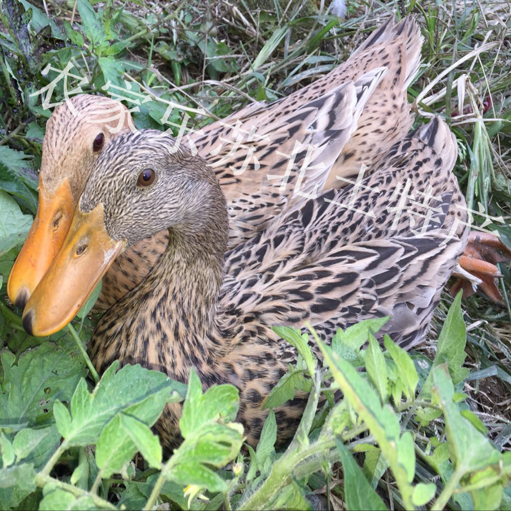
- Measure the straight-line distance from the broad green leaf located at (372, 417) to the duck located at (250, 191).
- 29.0 cm
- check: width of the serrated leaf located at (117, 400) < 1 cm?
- no
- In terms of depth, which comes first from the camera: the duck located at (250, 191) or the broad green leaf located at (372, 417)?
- the broad green leaf
